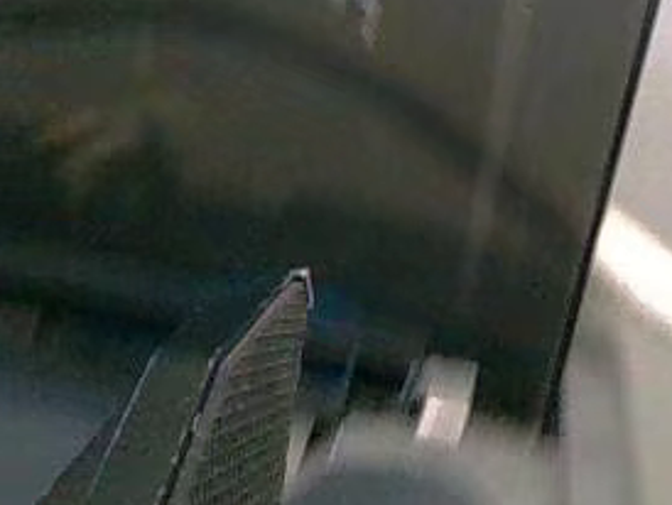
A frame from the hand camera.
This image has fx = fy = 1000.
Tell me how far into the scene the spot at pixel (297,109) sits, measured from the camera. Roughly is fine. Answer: 28 cm.
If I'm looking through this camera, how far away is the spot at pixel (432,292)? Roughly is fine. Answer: 29 cm.
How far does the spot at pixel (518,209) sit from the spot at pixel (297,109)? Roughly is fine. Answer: 7 cm.
